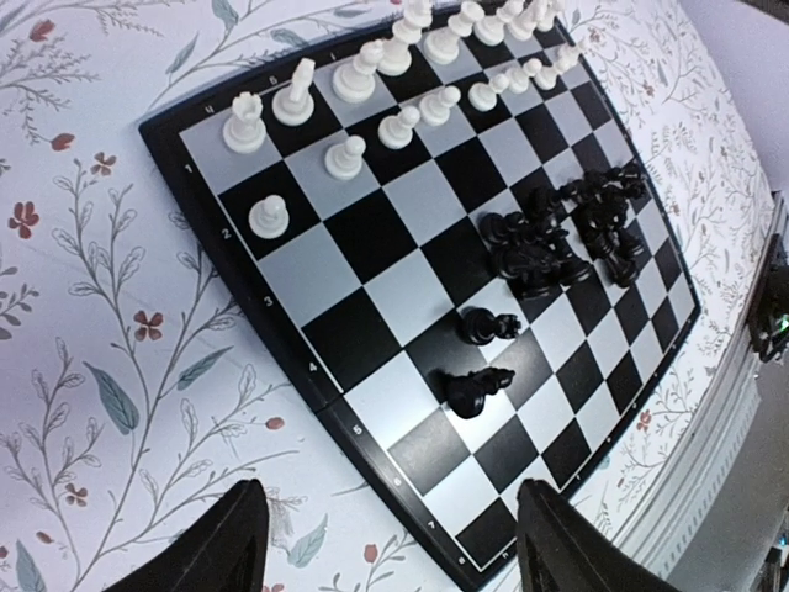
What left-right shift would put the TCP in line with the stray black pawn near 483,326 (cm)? 4.1 right
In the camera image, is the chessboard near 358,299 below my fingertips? No.
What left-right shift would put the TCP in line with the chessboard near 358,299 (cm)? 1.4 left
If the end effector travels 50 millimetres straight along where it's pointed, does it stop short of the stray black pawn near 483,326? Yes.
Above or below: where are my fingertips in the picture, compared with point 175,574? Above.
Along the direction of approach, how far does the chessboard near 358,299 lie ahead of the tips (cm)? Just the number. 9.3
